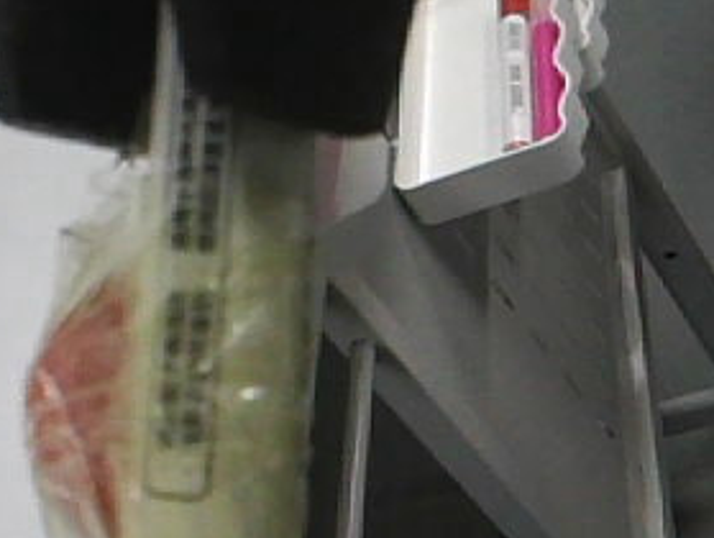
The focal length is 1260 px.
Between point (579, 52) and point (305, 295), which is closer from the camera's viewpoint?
point (305, 295)

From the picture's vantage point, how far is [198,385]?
4.23 inches

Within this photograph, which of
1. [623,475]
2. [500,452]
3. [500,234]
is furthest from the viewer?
[623,475]

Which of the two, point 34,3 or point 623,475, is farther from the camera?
point 623,475

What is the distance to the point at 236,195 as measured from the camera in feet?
0.358

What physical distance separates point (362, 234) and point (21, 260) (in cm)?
22.9

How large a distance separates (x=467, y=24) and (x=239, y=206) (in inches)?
23.93

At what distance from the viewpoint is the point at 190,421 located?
10.7 centimetres

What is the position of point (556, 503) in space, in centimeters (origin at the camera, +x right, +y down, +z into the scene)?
(10.2, 12.1, 66.6)

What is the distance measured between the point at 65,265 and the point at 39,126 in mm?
19

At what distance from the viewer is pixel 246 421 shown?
0.350 ft

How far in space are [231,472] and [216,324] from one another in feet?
0.042

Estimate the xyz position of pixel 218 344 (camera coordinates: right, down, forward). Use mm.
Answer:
(-12, 6, 108)

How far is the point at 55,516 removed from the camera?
118 mm

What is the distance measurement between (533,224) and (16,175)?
51.0cm

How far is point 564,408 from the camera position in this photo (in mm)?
753

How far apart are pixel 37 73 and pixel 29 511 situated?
0.221m

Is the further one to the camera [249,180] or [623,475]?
[623,475]

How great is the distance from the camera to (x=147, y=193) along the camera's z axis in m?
0.112

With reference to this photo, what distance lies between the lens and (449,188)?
620 millimetres

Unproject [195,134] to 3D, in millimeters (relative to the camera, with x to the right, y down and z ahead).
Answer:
(-14, -12, 110)

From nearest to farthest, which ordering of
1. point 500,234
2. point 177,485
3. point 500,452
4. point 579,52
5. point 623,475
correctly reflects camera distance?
1. point 177,485
2. point 500,452
3. point 579,52
4. point 500,234
5. point 623,475

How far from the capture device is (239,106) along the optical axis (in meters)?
0.102
